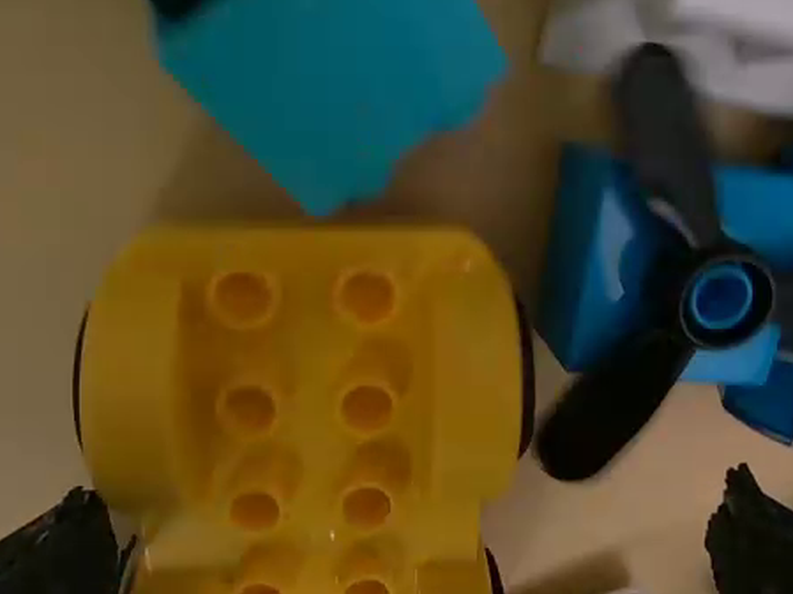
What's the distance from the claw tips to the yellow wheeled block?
15 millimetres
